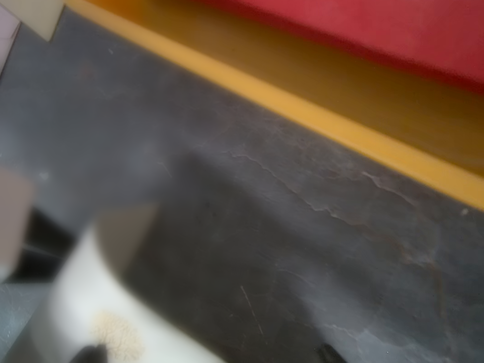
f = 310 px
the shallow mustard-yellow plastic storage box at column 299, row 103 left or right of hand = right
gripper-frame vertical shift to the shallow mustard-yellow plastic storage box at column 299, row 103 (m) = 0.069 up
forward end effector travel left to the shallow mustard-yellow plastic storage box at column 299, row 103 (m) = 0.024
